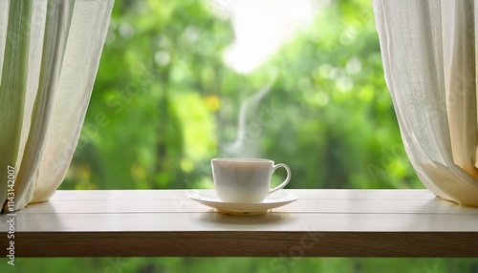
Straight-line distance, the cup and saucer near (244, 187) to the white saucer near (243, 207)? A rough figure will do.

1 in.

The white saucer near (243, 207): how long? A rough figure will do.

6 in.

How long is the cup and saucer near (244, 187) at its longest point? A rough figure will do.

6 in.

